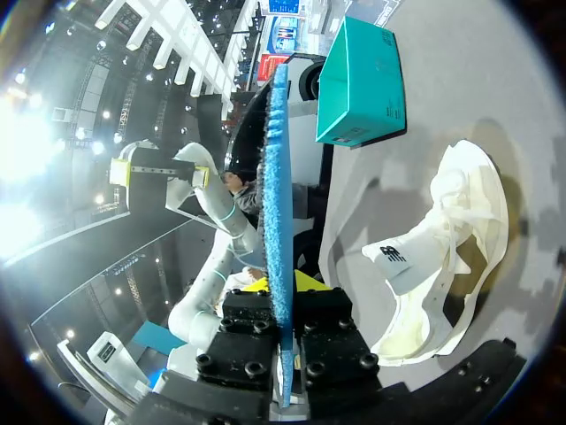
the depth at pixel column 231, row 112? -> 197.7 in.
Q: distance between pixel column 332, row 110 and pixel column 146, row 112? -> 205.6 in.
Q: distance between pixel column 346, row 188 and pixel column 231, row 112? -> 213.9 in.
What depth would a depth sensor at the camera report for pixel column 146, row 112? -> 136.5 in.
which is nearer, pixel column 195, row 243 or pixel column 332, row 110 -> Pixel column 332, row 110.
